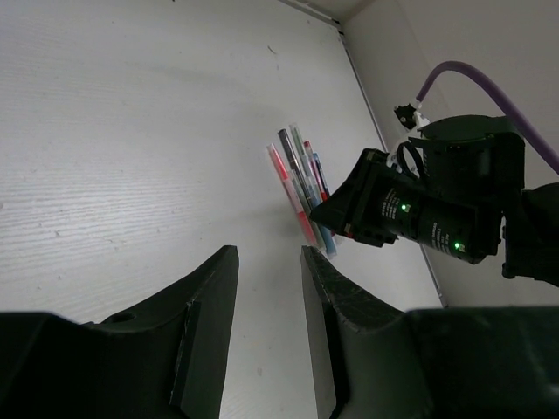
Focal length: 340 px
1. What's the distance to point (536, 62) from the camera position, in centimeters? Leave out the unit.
57.9
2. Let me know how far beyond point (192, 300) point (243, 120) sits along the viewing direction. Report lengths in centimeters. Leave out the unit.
36.2
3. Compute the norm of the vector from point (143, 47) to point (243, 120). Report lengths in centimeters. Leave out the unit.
14.0
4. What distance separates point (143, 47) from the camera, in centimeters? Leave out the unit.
37.3
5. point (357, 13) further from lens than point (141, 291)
Yes
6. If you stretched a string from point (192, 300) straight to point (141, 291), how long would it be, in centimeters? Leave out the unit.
23.4
